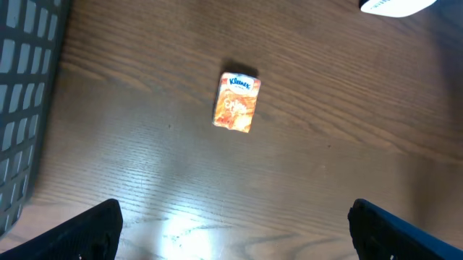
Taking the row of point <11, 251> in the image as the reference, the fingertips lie above it.
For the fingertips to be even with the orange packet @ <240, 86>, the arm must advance 23.4cm.
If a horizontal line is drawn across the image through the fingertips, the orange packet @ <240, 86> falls above it.
